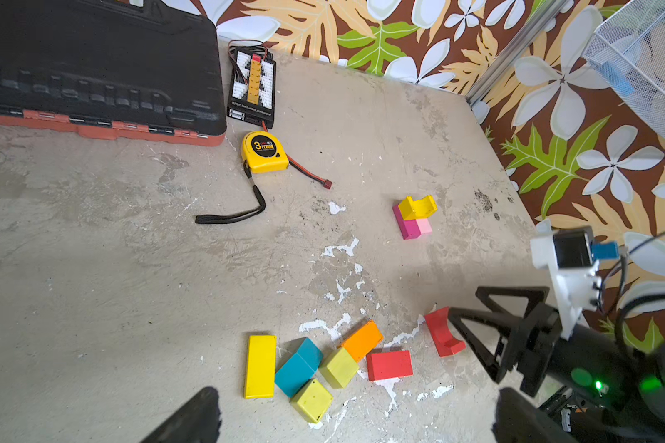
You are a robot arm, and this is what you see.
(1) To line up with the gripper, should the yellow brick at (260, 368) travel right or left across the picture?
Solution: right
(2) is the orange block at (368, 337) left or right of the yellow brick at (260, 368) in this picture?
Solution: right
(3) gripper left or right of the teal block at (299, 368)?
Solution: right
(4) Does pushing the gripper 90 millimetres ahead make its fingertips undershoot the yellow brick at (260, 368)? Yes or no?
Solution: yes
